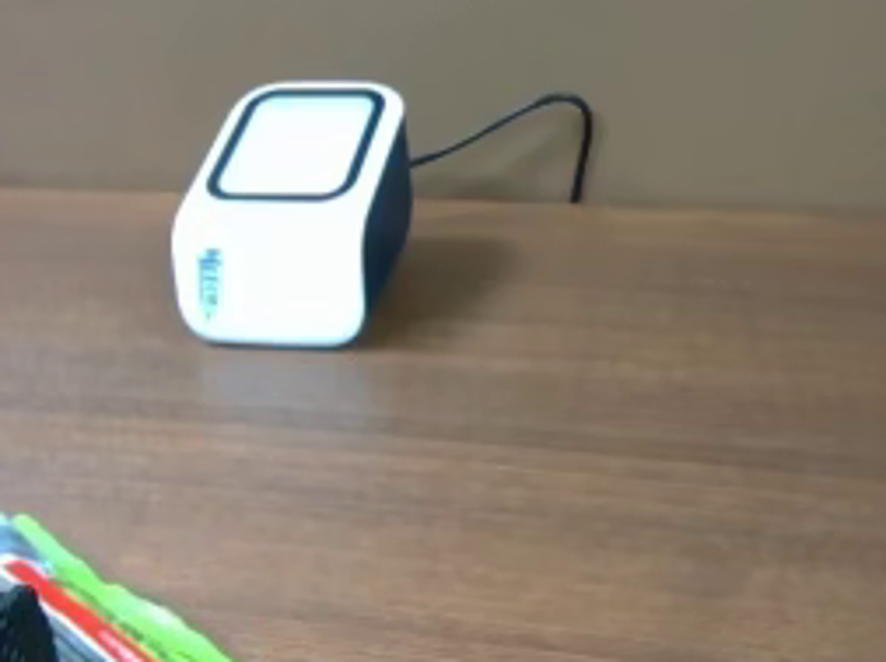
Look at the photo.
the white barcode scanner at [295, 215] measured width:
105 millimeters
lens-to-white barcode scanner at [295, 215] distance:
497 millimeters
